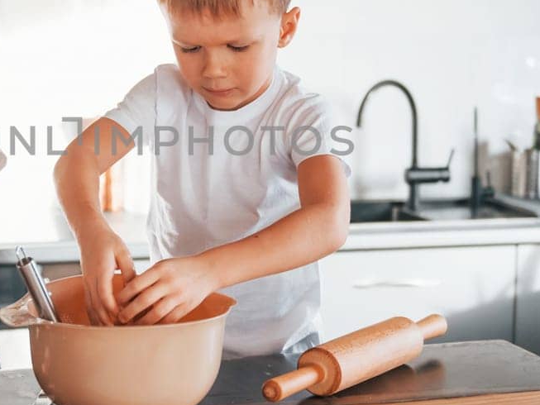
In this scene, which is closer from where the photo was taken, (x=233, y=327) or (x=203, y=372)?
(x=203, y=372)

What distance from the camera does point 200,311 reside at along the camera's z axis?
1237 millimetres

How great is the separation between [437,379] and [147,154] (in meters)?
1.56

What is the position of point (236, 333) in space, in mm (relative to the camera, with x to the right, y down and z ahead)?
(-48, 181, 1631)

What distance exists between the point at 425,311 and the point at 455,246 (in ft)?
0.52

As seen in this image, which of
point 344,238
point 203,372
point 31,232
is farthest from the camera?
point 31,232

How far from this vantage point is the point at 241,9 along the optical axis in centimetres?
139

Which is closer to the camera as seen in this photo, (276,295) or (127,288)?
(127,288)

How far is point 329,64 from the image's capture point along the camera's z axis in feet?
9.87

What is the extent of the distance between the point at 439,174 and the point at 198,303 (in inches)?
74.7

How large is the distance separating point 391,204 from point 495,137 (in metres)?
0.36

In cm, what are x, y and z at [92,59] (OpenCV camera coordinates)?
(-43, -35, 281)

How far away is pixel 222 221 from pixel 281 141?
0.14 metres

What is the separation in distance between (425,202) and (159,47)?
2.68 feet

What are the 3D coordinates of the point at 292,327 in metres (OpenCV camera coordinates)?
(0.03, 0.17, 1.63)

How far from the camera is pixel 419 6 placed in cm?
308

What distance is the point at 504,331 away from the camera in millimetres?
2713

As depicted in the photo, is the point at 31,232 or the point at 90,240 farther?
the point at 31,232

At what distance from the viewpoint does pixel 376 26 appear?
3.04 metres

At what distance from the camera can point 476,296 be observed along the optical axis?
2.68 m

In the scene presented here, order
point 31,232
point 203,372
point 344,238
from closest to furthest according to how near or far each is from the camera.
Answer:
point 203,372 → point 344,238 → point 31,232

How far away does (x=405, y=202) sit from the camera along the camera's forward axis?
3.06 meters

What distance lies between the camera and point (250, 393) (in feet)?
4.25
